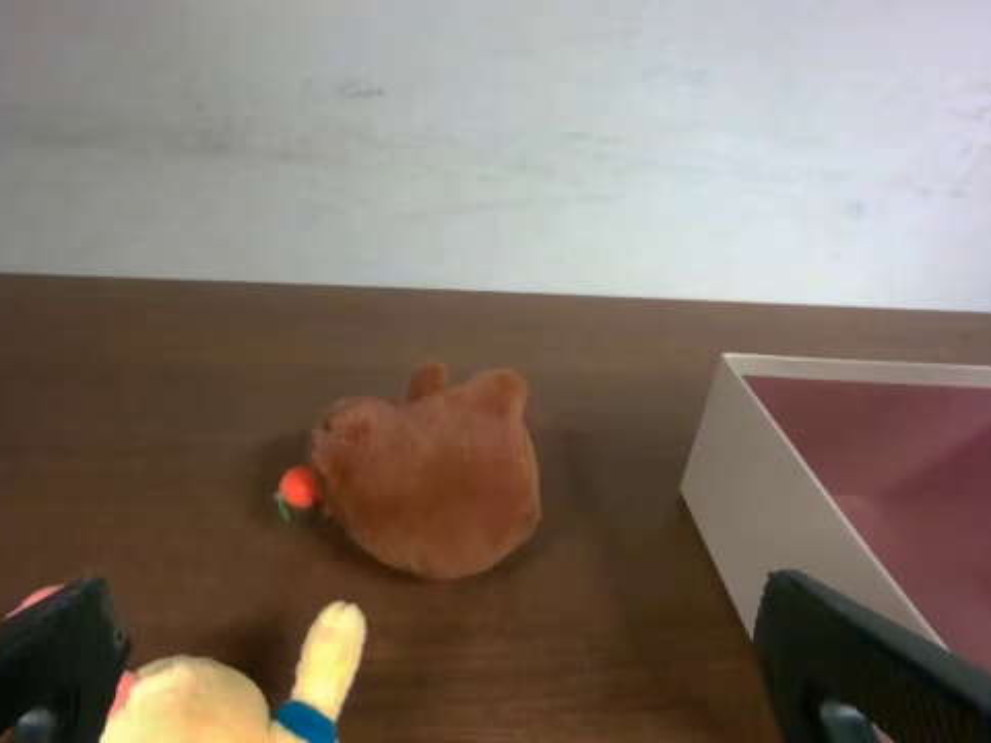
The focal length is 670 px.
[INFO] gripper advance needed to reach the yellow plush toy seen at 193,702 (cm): 6
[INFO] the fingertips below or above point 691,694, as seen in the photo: above
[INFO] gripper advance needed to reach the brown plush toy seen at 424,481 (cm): 17
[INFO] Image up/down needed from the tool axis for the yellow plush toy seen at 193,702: down
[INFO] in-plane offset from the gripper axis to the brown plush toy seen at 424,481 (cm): left by 1 and down by 10
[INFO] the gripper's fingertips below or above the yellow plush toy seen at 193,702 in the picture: above
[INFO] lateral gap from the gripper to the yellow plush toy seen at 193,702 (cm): left by 7
